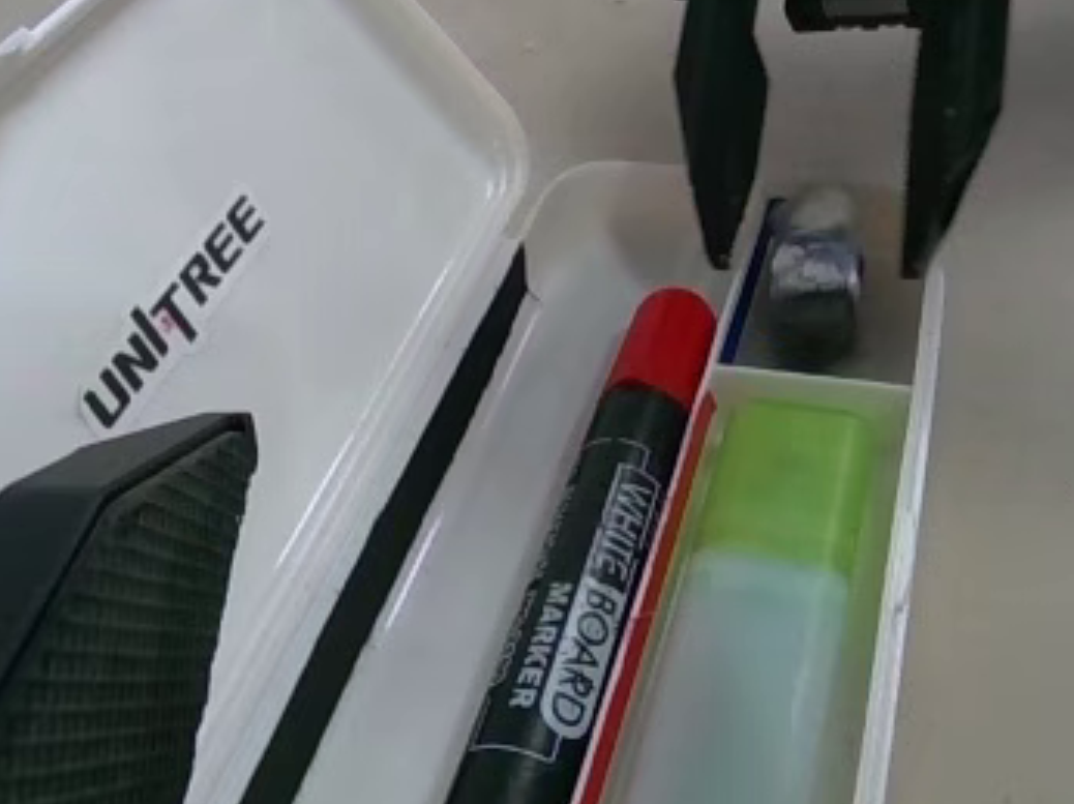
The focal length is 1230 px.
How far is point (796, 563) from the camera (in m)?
0.191
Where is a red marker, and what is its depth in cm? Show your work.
Pixel: (569, 569)
Opposite edges: (524, 591), (621, 623)
Apparent size = sqrt((621 - 524)^2 + (623 - 591)^2) = 102 px
True size: about 1.7 cm
Distance = focal length * true size / apparent size = 1230 * 1.7 / 102 = 20.5 cm
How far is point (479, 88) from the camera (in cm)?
25.1
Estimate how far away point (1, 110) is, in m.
0.172
